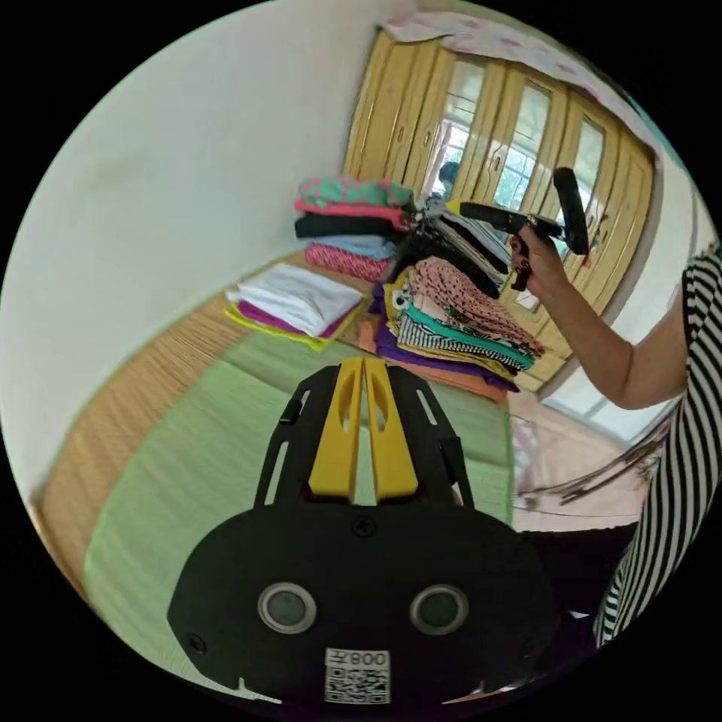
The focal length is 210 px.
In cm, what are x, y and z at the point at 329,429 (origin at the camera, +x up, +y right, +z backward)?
(-2.4, -1.4, -8.0)

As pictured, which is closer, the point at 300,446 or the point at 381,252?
the point at 300,446

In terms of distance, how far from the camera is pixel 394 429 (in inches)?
3.18

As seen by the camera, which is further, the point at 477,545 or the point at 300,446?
the point at 300,446

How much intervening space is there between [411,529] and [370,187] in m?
1.096

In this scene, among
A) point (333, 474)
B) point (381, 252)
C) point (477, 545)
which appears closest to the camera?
point (477, 545)

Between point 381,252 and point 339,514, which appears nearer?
point 339,514

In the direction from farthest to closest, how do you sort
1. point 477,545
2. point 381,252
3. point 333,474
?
1. point 381,252
2. point 333,474
3. point 477,545

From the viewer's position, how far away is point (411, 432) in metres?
0.079

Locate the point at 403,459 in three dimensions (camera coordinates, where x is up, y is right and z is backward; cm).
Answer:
(-3.2, 1.4, -7.0)

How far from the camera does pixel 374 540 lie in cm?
4.4

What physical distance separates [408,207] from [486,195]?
60.0 cm

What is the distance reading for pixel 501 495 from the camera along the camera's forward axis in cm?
31.6

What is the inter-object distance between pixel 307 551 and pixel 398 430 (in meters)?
0.053

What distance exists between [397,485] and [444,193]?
4.922ft

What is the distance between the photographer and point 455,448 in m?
0.073

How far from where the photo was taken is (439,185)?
95.4cm

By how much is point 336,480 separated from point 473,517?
0.144 ft

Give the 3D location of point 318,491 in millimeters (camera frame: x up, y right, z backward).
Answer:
(-40, -15, -61)

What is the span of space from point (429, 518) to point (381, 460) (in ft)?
0.087

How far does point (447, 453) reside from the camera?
71 mm

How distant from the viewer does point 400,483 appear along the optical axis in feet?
0.206

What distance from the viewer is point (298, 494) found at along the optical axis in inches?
2.32
